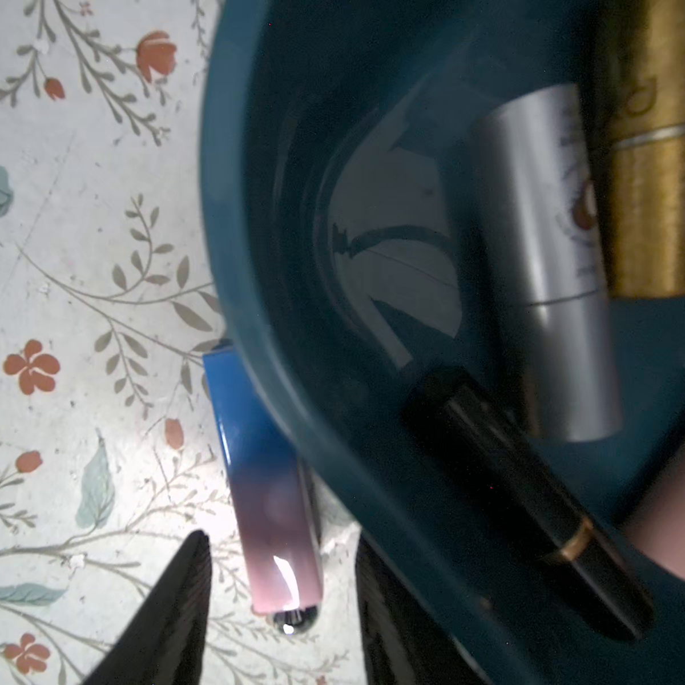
### If this photo were mirrored horizontally, would the black tube at <518, 492> appear to the left or right of the gold tube at <647, 178>?
a) left b) right
b

### A caption banner slides in from one edge of the photo. From which edge, bottom or top, must it come to cover the black tube at <518, 492> before the silver tube at <547, 266>?
a) bottom b) top
a

### After giving the photo a quarter turn to the left, is the gripper below or above the silver tube at <547, 266>?
a) below b) above
a

### If the photo were rotated 90 degrees clockwise, would the black tube at <518, 492> appear below or above the gold tube at <647, 178>?
a) above b) below
a

### Which image direction, right or left, takes a centred tool toward the silver tube at <547, 266>?
a) right b) left
a

